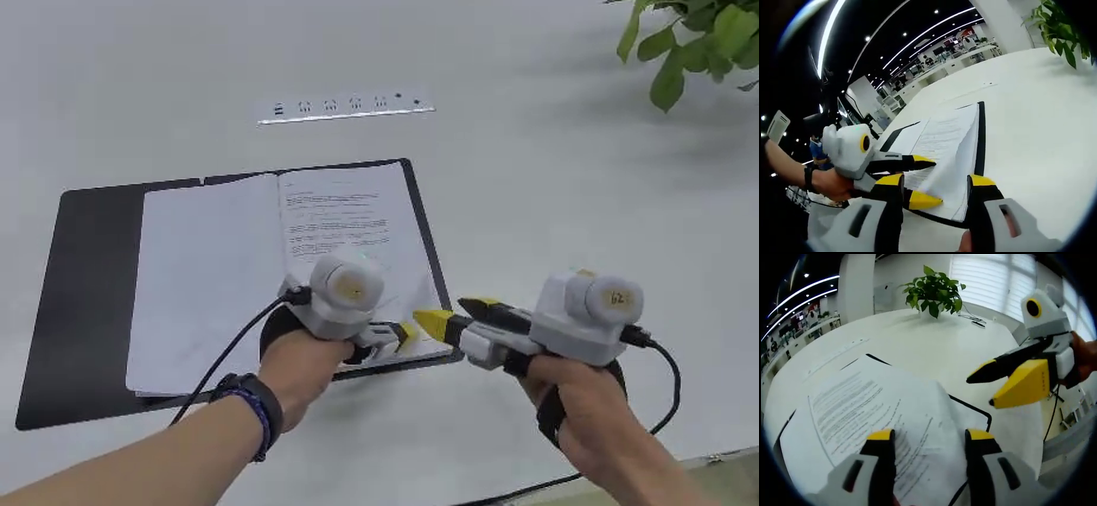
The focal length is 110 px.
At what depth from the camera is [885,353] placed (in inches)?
10.55

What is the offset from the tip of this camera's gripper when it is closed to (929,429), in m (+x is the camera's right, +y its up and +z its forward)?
(-0.004, -0.002, 0.011)

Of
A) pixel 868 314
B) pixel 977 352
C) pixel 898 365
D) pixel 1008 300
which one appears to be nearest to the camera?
pixel 898 365

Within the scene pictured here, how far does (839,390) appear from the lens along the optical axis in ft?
0.502

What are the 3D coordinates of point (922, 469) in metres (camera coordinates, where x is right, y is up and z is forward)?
(-0.008, -0.094, 0.088)

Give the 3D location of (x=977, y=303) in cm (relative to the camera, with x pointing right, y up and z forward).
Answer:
(89.7, 147.1, 160.5)

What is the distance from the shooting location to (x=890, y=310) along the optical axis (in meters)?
2.495

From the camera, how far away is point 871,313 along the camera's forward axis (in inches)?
85.38

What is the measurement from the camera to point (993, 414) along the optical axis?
0.156m

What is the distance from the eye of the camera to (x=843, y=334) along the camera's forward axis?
41.4 cm

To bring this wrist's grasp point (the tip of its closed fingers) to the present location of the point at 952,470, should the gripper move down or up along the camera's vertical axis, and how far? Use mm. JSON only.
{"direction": "down", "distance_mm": 38}

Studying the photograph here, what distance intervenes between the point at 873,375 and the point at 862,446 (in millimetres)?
132

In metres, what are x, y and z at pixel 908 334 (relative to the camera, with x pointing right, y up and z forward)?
(-0.081, 0.168, 0.382)

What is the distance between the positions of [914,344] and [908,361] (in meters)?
0.100

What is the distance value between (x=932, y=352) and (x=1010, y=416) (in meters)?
0.235

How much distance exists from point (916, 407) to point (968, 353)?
0.764 ft

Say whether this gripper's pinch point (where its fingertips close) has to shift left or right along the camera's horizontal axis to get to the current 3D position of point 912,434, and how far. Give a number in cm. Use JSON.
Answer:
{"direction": "left", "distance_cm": 2.5}

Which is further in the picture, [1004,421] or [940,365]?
[940,365]

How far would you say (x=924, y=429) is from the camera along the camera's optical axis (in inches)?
4.95

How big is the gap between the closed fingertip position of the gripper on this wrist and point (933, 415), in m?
0.028

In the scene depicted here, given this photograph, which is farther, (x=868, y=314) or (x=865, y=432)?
(x=868, y=314)

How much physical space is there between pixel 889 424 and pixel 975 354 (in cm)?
29.2

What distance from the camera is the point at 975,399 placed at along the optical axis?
17.8 centimetres

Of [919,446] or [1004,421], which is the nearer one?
[919,446]

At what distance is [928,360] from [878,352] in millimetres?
140

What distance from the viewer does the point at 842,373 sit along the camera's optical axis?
0.186m

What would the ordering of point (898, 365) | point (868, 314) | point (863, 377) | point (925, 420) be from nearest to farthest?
point (925, 420)
point (863, 377)
point (898, 365)
point (868, 314)
